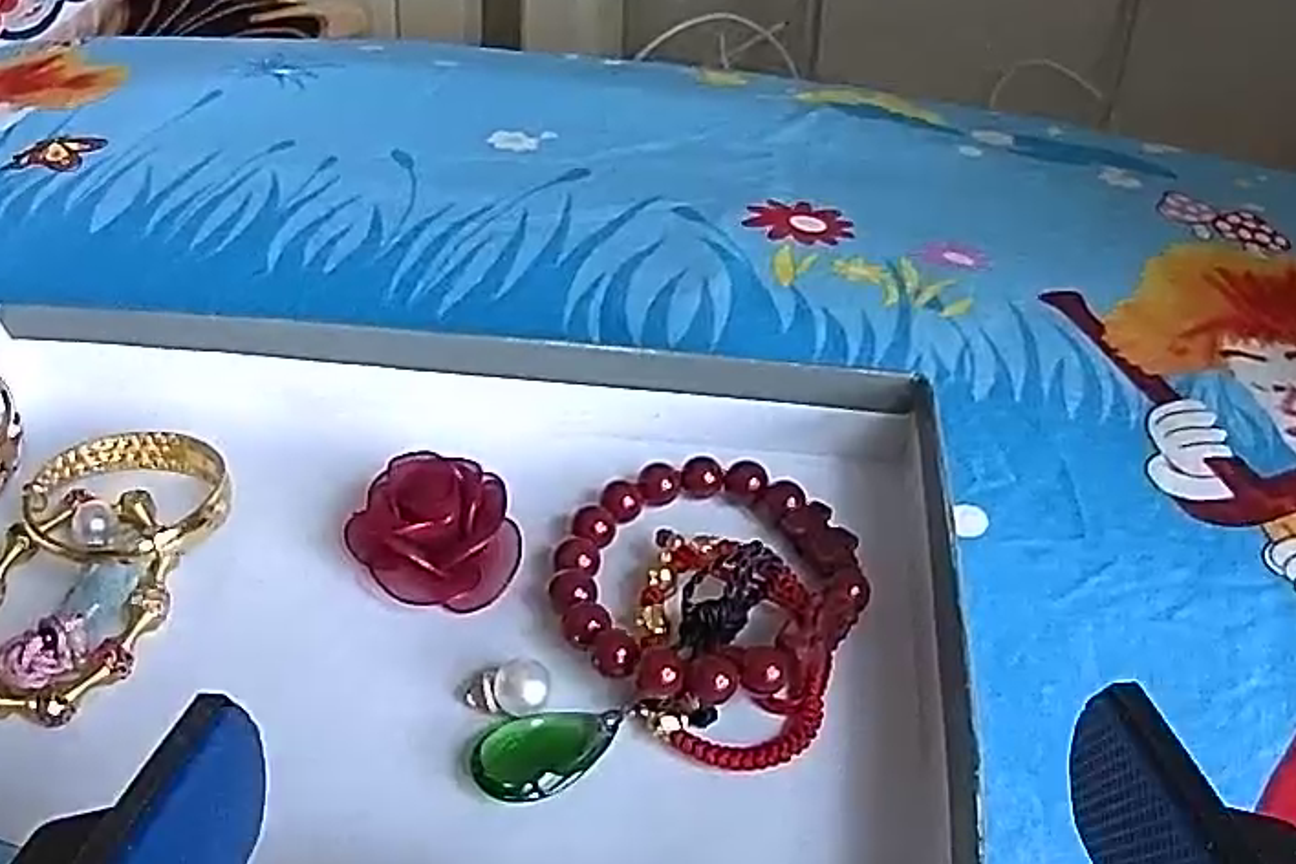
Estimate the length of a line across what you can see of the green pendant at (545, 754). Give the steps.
True span ≈ 3.1 cm
Opposite edges: (469, 767), (609, 745)
Span in the image = sqrt((609 - 469)^2 + (767 - 745)^2) = 142 px
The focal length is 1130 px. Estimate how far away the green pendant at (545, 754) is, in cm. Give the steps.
Distance = focal length * true span / span in the image = 1130 * 3.1 / 142 = 24.7 cm
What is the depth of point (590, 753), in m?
0.242
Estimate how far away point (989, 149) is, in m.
0.487
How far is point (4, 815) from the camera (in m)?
0.219
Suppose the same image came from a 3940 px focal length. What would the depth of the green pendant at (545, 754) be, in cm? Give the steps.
Distance = focal length * true span / span in the image = 3940 * 3.1 / 142 = 86.0 cm
